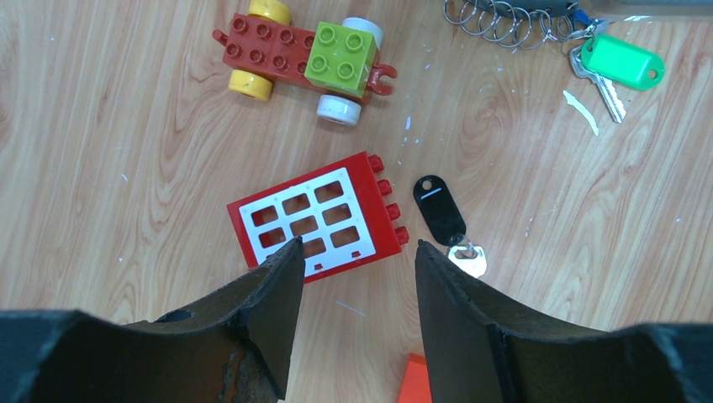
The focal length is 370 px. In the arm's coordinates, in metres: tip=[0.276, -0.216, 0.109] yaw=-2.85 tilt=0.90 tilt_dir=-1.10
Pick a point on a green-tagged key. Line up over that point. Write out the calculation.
Green-tagged key: at (615, 59)
Where the gripper would land: (383, 233)
Error right in the picture ≈ 0.133 m
Error up in the picture ≈ 0.106 m
Picture right, in the arm's axes = (cos(yaw), sin(yaw)) = (cos(-2.85), sin(-2.85)) = (-0.958, -0.287)
Picture up, in the arm's axes = (-sin(yaw), cos(yaw)) = (0.287, -0.958)
Move = error right × picture right + error up × picture up = 0.133 × (-0.958, -0.287) + 0.106 × (0.287, -0.958) = (-0.097, -0.140) m
Goal = tip + move = (0.276, -0.216) + (-0.097, -0.140) = (0.179, -0.356) m
Length of the move = √((-0.097)² + (-0.140)²) = 0.170 m
Lined up before moving (within 0.02 m)? 0.170 ≥ 0.02, so no
